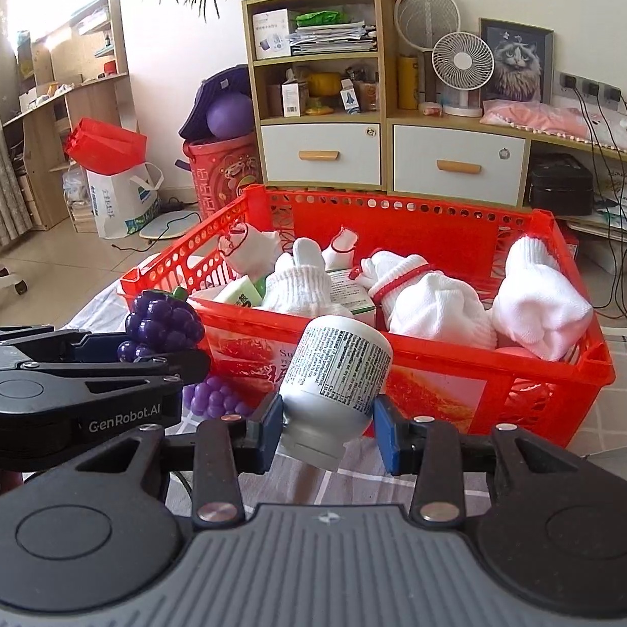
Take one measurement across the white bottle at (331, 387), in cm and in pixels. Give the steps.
Physical span ≈ 6.0 cm
Edges: (301, 461), (359, 321)
Apparent span = √((359 − 301)² + (461 − 321)²) = 152 px
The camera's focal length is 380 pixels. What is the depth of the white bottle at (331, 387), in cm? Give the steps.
Depth = focal length × physical span / apparent span = 380 × 6.0 / 152 = 15.0 cm
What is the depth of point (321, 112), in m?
0.996
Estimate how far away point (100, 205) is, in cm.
133.6
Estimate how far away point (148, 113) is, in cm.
138.5
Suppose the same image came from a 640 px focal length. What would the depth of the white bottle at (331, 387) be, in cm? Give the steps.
Depth = focal length × physical span / apparent span = 640 × 6.0 / 152 = 25.3 cm
